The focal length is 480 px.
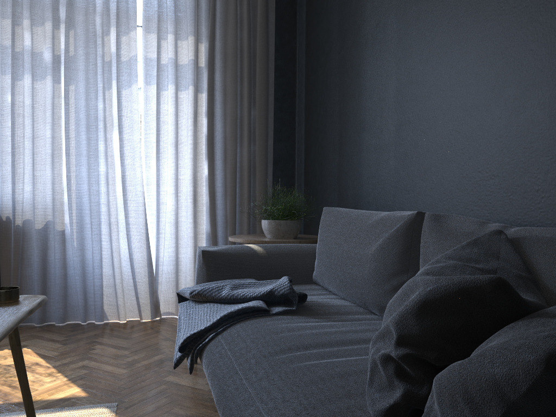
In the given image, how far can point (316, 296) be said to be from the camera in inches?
80.7

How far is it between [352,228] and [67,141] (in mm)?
2140

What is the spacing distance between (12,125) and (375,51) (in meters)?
2.29

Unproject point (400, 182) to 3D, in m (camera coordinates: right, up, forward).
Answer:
(0.57, 0.16, 2.26)

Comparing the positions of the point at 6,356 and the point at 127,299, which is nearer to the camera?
the point at 6,356

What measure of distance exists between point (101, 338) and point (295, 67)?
2.42 m

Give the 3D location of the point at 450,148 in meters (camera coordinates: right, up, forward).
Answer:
(0.68, 0.27, 1.89)

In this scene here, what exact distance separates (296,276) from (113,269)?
1.49 metres

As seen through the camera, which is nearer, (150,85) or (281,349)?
(281,349)

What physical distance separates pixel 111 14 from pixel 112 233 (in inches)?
58.4

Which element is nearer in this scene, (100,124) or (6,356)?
(6,356)

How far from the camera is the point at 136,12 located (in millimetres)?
3308

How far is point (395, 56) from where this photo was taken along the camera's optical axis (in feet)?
7.58

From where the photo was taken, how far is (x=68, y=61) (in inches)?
124

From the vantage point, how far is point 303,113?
3651 mm

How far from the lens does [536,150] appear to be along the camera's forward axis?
1.48 m

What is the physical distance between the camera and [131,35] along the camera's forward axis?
10.8 ft

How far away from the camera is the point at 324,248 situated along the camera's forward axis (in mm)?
2104

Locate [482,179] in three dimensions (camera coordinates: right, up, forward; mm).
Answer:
(726, 130, 1710)

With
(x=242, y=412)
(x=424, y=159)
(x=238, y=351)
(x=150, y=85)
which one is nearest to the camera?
(x=242, y=412)

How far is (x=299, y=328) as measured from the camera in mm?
1516

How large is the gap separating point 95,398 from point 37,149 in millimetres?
1821

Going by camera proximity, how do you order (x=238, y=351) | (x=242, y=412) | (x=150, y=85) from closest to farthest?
1. (x=242, y=412)
2. (x=238, y=351)
3. (x=150, y=85)
